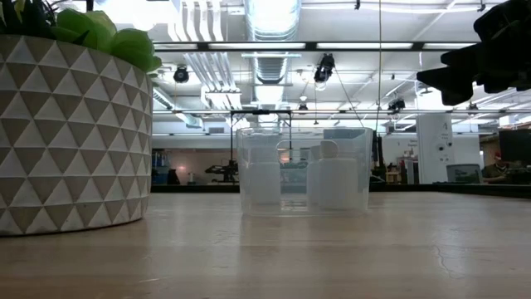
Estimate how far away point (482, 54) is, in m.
0.326
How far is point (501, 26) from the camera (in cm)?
36.0
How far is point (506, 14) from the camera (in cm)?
34.8
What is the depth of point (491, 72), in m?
0.324
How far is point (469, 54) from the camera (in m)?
0.328
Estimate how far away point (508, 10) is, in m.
0.348
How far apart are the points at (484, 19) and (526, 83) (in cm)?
10.4
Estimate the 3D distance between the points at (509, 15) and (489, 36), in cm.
3.6
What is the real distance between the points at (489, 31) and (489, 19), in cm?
1.7
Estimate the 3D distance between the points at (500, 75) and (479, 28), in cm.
11.0
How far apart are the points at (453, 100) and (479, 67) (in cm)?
11.1
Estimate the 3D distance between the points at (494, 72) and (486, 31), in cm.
10.3
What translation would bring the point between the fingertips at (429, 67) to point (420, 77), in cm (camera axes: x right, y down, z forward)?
0.2, 0.7, 2.5
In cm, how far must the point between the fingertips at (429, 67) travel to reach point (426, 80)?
2.9
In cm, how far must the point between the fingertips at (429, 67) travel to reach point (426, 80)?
2.9
